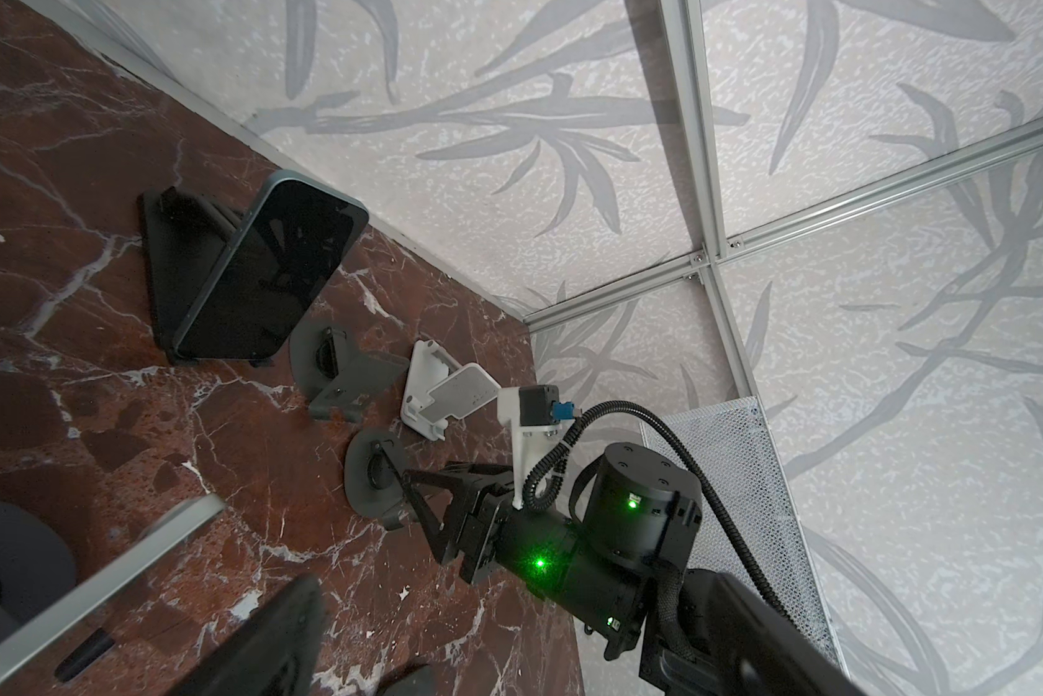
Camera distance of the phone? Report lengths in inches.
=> Approx. 10.4 in.
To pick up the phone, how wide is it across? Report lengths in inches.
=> Approx. 2.7 in.
